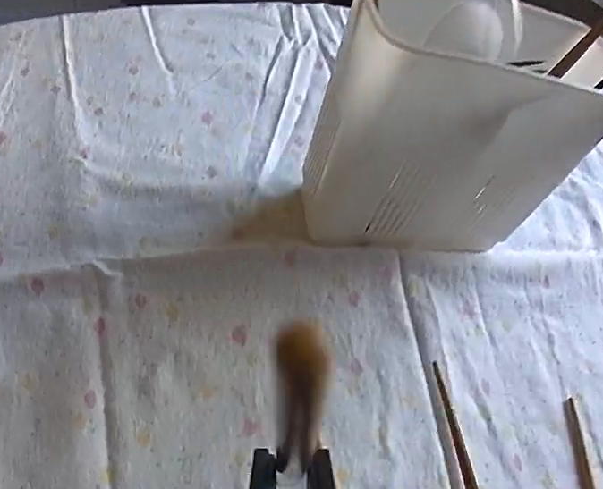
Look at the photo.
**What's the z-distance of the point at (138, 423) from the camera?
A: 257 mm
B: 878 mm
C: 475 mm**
A

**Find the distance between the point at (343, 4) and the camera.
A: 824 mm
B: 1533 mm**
B

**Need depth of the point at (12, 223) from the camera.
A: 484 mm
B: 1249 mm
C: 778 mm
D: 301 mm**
D

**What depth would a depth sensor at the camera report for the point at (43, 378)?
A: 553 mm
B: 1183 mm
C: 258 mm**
C

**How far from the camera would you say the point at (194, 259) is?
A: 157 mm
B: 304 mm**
B

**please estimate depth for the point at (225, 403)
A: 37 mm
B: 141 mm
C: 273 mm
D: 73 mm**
C

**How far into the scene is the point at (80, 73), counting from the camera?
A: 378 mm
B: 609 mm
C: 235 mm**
A

